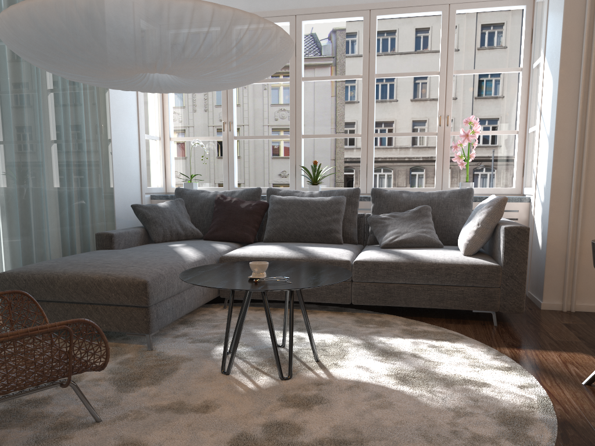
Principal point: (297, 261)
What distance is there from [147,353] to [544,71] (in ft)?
11.6

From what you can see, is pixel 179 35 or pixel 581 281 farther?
pixel 581 281

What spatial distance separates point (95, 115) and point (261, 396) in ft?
9.84

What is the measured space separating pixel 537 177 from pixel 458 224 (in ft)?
2.41

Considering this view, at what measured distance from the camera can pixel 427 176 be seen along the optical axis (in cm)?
5640

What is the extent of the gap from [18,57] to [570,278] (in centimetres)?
406

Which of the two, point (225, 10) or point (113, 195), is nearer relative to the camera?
point (225, 10)

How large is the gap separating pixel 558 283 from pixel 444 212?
980mm

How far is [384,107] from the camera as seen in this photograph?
57486 millimetres

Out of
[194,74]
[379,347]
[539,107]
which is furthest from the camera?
[539,107]

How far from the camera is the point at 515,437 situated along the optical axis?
6.03 ft

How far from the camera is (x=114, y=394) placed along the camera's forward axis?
2202mm

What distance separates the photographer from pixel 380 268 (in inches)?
135

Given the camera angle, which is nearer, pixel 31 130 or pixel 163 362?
pixel 163 362

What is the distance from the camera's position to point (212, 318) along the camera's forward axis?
11.4ft

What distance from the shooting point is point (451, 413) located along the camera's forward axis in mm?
2029

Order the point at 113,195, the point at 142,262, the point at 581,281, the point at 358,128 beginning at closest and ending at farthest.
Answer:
the point at 142,262 < the point at 581,281 < the point at 113,195 < the point at 358,128

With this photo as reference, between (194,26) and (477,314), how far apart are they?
2639 mm

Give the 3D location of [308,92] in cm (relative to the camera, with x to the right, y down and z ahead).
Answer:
(131, -1958, 5931)

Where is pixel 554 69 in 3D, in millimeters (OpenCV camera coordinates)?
(1835, -1376, 3675)

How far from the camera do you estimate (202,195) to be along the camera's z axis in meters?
4.59

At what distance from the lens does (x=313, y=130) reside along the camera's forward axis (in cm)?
5979

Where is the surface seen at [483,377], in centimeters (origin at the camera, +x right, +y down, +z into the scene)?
(87, 54, 240)
